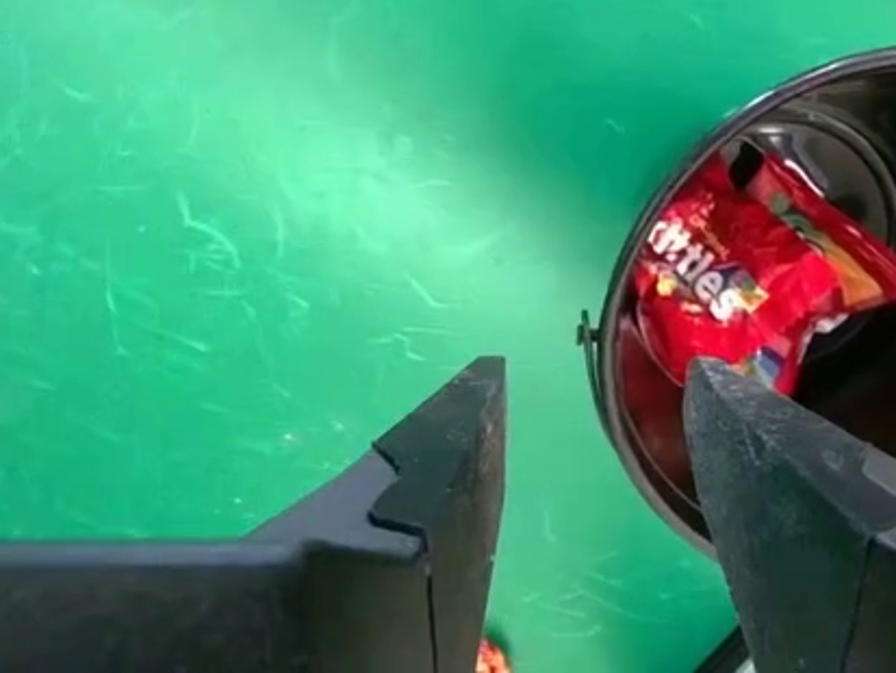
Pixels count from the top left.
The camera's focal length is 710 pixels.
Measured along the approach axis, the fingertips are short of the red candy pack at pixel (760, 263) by 5.0 in.
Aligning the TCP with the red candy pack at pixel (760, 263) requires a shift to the right.
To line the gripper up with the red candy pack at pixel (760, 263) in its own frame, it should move 2.3 in to the right and 0.9 in down.
